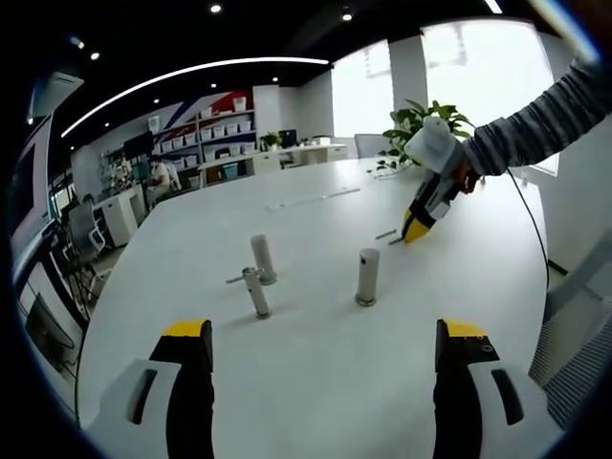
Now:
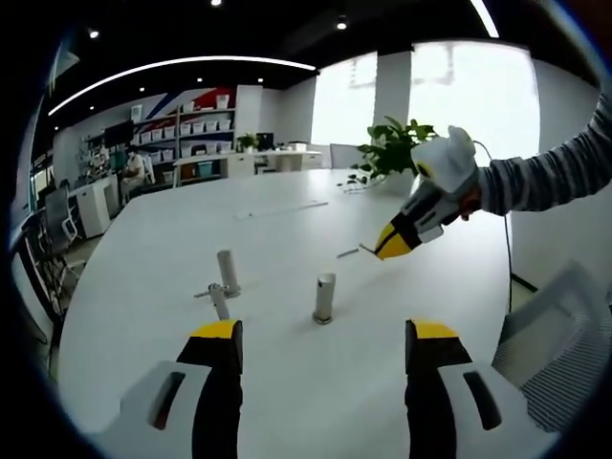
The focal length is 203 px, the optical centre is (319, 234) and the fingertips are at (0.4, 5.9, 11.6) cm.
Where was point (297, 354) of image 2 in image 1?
[340, 338]
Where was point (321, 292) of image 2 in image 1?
[365, 269]
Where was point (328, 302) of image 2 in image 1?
[372, 281]
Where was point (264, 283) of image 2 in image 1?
[302, 269]
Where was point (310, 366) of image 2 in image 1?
[354, 351]
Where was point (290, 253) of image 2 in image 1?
[326, 238]
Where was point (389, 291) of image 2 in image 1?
[426, 272]
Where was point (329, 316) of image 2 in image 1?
[373, 297]
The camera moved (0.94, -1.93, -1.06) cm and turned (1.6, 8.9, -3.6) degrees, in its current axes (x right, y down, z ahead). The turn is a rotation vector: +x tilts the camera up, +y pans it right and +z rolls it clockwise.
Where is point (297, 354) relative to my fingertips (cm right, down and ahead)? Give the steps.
Same point in image 1: (340, 338)
Lens distortion: too large to triangulate
Depth by eye ~ 18.6 cm
Right of the camera ~ -2.3 cm
Down from the camera ~ 12.6 cm
Offset = (right, down, depth) - fingertips = (-2.3, 12.6, 18.6) - (0.4, 5.9, 11.6) = (-2.7, 6.7, 7.0) cm
Between the fingers? no
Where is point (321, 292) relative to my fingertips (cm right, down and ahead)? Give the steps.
Same point in image 1: (365, 269)
Lens distortion: small
Without the rotation = (365, 269) rotated by (-1.6, -8.9, 3.6) degrees = (330, 276)
Parallax in y = 276 - 292 = -16 px
Pixels from centre = 276 - 234 = 42 px
Depth = (focal length * move down - pixels from centre * move ahead) / parallax = (203 * (-1.93) - 42 * (-1.06)) / (-16) = (-391.79 - (-44.52)) / (-16) = -347.27 / (-16) = 21.7 cm
Right of the camera ~ 0.2 cm
Down from the camera ~ 6.4 cm
Offset = (right, down, depth) - fingertips = (0.2, 6.4, 21.7) - (0.4, 5.9, 11.6) = (-0.2, 0.5, 10.1) cm
Between the fingers? no
